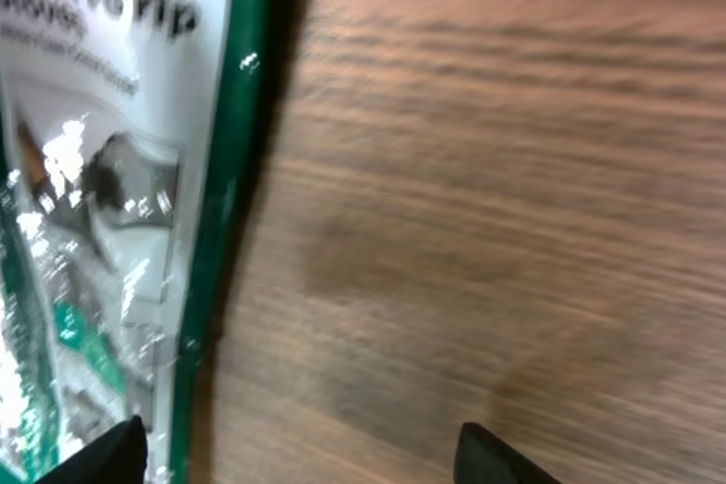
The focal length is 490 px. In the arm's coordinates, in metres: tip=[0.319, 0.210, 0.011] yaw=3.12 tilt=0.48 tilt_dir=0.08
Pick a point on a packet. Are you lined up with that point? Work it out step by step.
Packet: at (63, 244)
Where the gripper would land: (346, 376)
Error right in the image ≈ -0.087 m
Error up in the image ≈ 0.017 m
Image right, in the arm's axes = (cos(yaw), sin(yaw)) = (cos(3.12), sin(3.12)) = (-1.000, 0.022)
Image up, in the arm's axes = (-sin(yaw), cos(yaw)) = (-0.022, -1.000)
Move = error right · image right + error up · image up = -0.087 · (-1.000, 0.022) + 0.017 · (-0.022, -1.000) = (0.087, -0.019) m
Target = tip + move = (0.319, 0.210) + (0.087, -0.019) = (0.406, 0.191) m
Length of the move = √(0.087² + (-0.019)²) = 0.089 m
Lined up (within 0.02 m)? 0.089 ≥ 0.02, so no
